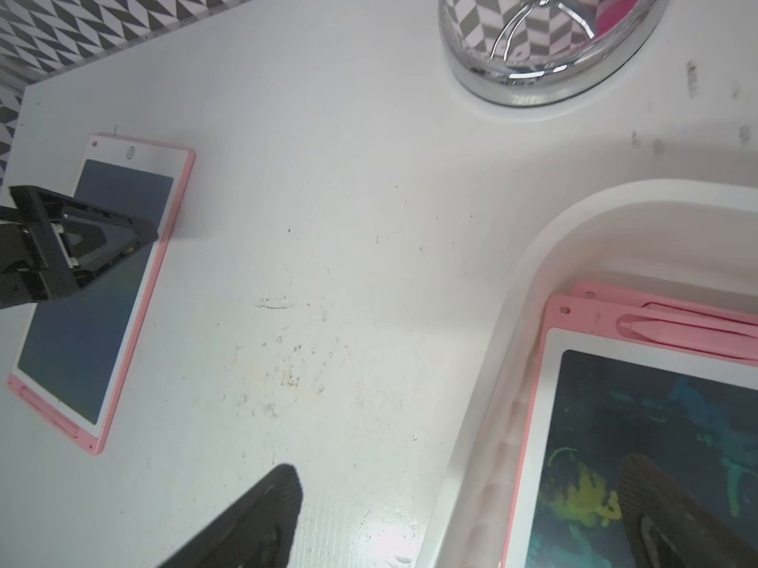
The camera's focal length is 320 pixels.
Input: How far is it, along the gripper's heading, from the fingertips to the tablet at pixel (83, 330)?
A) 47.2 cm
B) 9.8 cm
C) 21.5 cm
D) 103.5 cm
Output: C
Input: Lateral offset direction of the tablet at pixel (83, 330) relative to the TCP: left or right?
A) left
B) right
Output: A
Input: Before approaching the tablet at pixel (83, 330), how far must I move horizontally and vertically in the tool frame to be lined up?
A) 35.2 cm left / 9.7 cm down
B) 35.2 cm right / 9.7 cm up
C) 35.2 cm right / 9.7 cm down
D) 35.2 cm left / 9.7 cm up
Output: A
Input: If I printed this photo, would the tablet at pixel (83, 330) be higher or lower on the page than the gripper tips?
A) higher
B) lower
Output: A
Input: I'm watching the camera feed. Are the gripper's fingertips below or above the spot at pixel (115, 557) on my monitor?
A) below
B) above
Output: B
